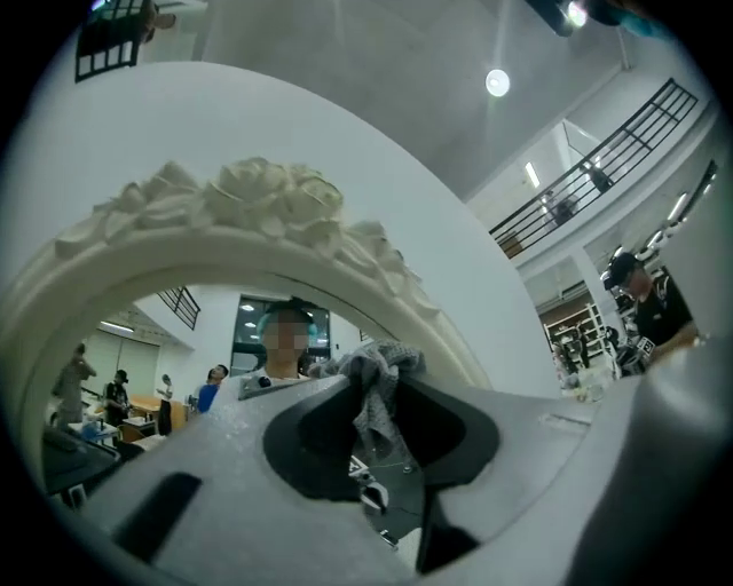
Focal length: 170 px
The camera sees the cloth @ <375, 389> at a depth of 10.0 cm.
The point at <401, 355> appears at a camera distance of 10.5 cm.
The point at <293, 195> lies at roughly 10.4 cm from the camera.
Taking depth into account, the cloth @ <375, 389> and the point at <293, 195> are 14.0 cm apart.
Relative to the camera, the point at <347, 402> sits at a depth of 9.1 cm.
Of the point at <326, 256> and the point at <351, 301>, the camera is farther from the point at <351, 301>.
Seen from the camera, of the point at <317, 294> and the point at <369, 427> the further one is the point at <317, 294>.
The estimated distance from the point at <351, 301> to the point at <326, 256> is 4.2 cm.
